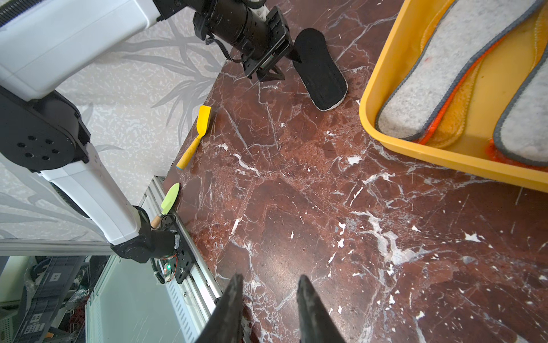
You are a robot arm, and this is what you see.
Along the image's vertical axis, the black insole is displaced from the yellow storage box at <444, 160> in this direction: up.
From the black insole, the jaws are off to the left as seen in the photo.
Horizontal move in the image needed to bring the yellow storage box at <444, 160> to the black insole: left.
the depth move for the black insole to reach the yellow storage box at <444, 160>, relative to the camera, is closer
